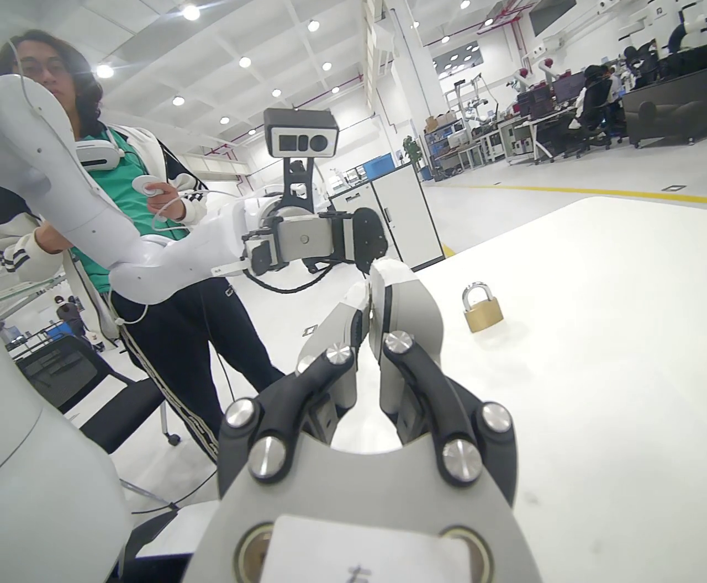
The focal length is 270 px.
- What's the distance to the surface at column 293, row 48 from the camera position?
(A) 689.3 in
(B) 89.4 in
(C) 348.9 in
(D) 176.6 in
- D
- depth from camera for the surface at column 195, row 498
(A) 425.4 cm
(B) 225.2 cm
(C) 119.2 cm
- C
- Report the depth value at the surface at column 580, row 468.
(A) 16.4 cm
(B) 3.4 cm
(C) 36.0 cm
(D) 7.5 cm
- A
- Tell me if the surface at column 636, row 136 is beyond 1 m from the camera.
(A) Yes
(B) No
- A
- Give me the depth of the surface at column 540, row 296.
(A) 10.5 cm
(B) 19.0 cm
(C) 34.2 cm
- C
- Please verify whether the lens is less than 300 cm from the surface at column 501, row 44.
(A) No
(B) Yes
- A
